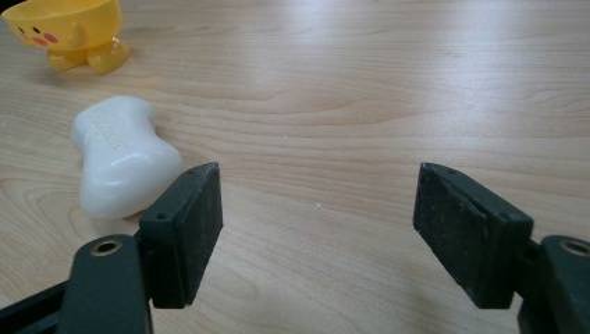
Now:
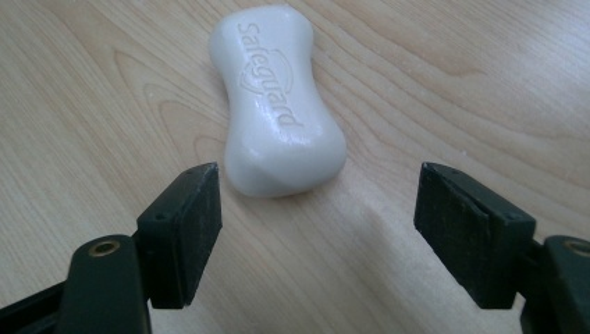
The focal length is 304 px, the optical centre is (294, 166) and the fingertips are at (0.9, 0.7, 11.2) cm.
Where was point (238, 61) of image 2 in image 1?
[85, 131]
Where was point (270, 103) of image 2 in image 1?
[108, 143]
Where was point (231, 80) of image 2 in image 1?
[82, 144]
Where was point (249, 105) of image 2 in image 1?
[93, 150]
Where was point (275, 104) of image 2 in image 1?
[112, 142]
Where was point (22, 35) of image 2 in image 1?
out of view
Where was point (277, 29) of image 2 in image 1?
[115, 106]
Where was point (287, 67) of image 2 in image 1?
[122, 121]
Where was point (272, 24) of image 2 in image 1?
[111, 104]
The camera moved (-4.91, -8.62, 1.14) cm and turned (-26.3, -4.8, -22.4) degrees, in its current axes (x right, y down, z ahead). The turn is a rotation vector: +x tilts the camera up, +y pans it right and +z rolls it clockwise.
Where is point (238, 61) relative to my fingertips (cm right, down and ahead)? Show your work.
Match in image 1: (85, 131)
Lens distortion: small
Without the rotation = (85, 131) rotated by (26.3, 4.8, 22.4) degrees = (138, -116)
Parallax in y = -116 - 61 = -177 px
Pixels from centre = -116 - 166 = -282 px
Depth = (focal length · move down - pixels from centre · move ahead) / parallax = (304 · (-8.62) - (-282) · 1.14) / (-177) = (-2620.48 - (-321.48)) / (-177) = -2299 / (-177) = 13.0 cm
Right of the camera = (x - centre x) · depth / focal length = (238 - 294) · 13.0 / 304 = -2.4 cm
Down from the camera = (y - centre y) · depth / focal length = (61 - 166) · 13.0 / 304 = -4.5 cm
From the fingertips = (right, down, depth) - fingertips = (-2.4, -4.5, 13.0) - (0.9, 0.7, 11.2) = (-3.3, -5.2, 1.8) cm
Between the fingers? no
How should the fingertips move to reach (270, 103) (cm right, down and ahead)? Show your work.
Match in image 1: (108, 143)
Lens distortion: small
Without the rotation = (108, 143) rotated by (26.3, 4.8, 22.4) degrees = (162, -88)
Parallax in y = -88 - 103 = -191 px
Pixels from centre = -88 - 166 = -254 px
Depth = (focal length · move down - pixels from centre · move ahead) / parallax = (304 · (-8.62) - (-254) · 1.14) / (-191) = (-2620.48 - (-289.56)) / (-191) = -2330.92 / (-191) = 12.2 cm
Right of the camera = (x - centre x) · depth / focal length = (270 - 294) · 12.2 / 304 = -1.0 cm
Down from the camera = (y - centre y) · depth / focal length = (103 - 166) · 12.2 / 304 = -2.5 cm
From the fingertips = (right, down, depth) - fingertips = (-1.0, -2.5, 12.2) - (0.9, 0.7, 11.2) = (-1.9, -3.2, 1.0) cm
Between the fingers? no
